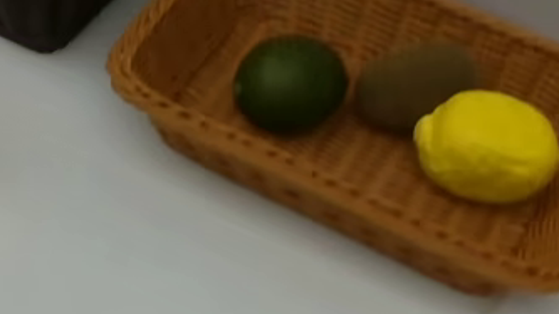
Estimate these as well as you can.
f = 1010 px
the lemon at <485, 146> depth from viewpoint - 58.6 cm
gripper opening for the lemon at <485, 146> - 8.1 cm
